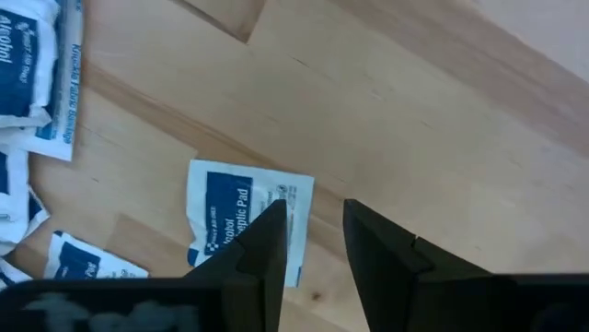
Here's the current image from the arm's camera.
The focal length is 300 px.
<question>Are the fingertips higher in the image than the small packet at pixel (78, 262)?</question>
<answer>Yes.</answer>
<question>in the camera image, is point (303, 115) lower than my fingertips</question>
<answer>No.</answer>
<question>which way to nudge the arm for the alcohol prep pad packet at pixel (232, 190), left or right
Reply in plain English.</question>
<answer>I'm going with left.</answer>
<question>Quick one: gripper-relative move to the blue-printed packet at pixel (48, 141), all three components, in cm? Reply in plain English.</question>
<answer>Travel 10.7 centimetres left, 2.3 centimetres up and 1.8 centimetres forward.</answer>
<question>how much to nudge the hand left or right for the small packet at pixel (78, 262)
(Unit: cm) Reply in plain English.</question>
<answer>That's 11.0 centimetres left.</answer>
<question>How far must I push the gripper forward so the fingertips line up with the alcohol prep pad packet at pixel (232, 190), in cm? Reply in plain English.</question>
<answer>1.4 centimetres forward.</answer>
